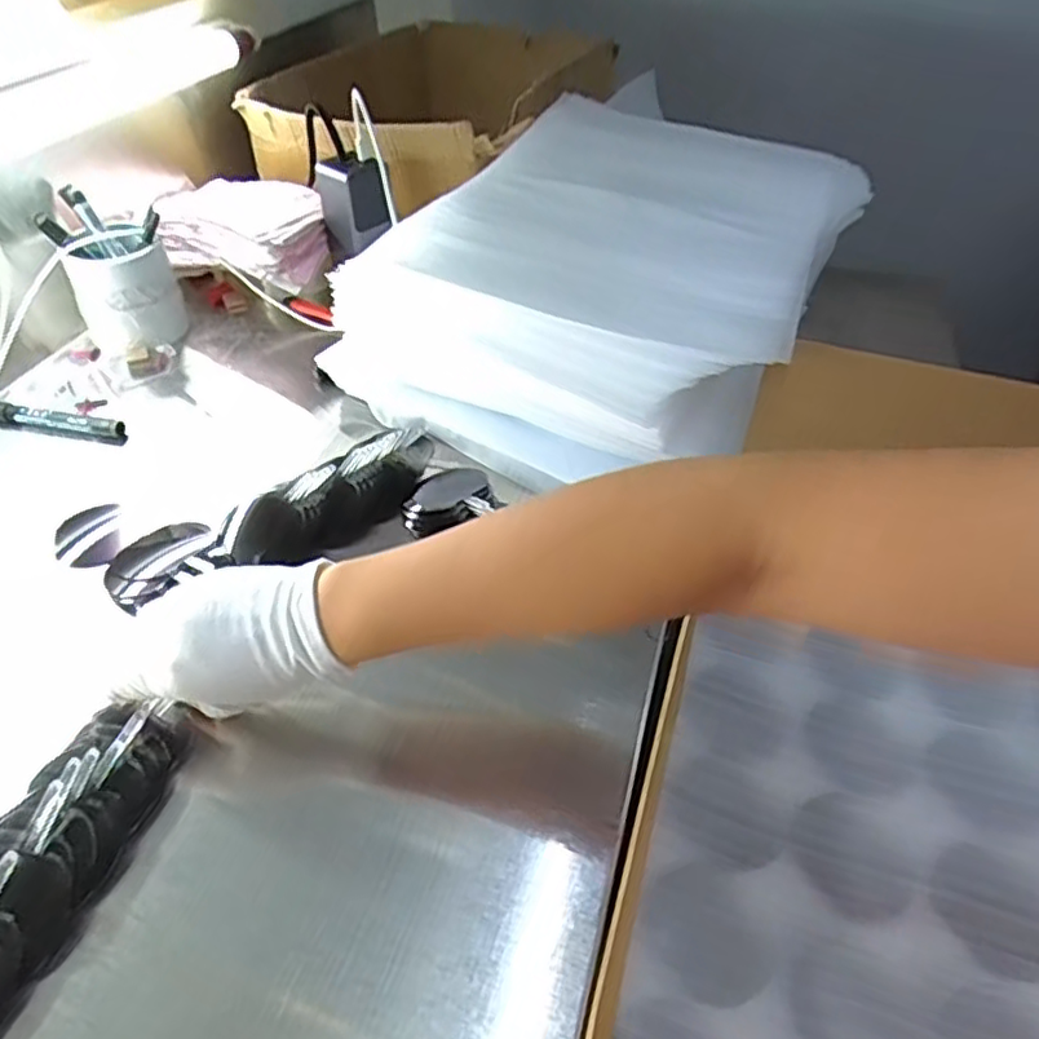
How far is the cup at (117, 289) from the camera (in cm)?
69.3
